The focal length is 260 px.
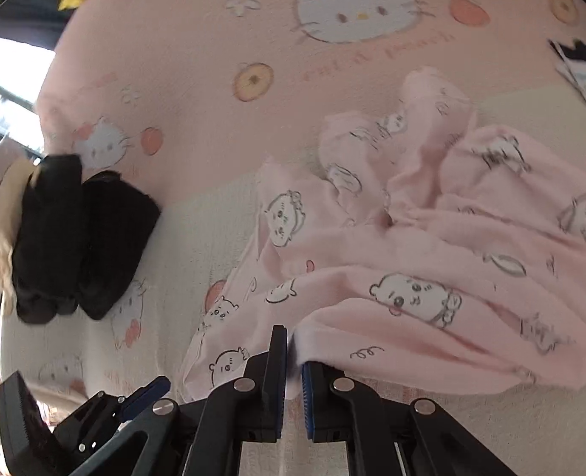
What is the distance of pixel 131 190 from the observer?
1.141 feet

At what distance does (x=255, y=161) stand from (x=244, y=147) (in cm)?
3.6

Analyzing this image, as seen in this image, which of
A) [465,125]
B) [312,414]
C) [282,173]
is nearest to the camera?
[312,414]

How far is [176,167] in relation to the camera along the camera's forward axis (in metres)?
0.385

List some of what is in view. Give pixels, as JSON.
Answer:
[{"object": "pink garment", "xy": [443, 267]}]

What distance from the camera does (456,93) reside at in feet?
0.494

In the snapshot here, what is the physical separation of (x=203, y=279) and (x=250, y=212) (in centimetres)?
8.3

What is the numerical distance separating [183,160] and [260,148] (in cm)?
16.8

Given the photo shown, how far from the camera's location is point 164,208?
0.356 m

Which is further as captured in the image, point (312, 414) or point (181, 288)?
point (181, 288)

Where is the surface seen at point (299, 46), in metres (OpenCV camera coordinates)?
(0.010, -0.274, 0.298)

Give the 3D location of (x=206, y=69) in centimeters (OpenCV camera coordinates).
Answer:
(-13.9, -27.9, 34.5)

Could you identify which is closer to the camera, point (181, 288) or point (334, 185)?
point (334, 185)

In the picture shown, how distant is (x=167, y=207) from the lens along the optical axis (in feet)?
1.157

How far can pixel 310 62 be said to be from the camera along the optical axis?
294 mm

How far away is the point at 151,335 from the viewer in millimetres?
272

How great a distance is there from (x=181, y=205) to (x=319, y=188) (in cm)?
22.1

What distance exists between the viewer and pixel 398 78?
0.222 meters
